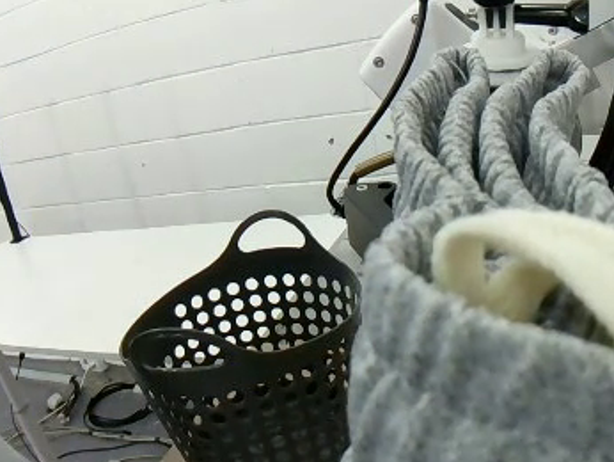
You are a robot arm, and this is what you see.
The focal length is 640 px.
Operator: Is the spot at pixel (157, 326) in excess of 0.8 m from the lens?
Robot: No
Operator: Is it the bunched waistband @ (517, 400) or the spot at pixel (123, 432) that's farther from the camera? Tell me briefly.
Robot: The spot at pixel (123, 432).
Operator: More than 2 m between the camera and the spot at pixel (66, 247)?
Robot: No
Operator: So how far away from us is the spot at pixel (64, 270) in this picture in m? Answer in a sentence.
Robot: Its depth is about 1.45 m.
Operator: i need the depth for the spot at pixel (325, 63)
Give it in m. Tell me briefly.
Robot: About 1.72 m from the camera.
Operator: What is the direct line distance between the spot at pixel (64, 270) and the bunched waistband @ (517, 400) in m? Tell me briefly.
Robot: Around 1.52 m.
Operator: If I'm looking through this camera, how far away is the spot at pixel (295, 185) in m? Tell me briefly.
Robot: Maybe 1.88 m.
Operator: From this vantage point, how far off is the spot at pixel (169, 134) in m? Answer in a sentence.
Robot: It's roughly 1.97 m from the lens.
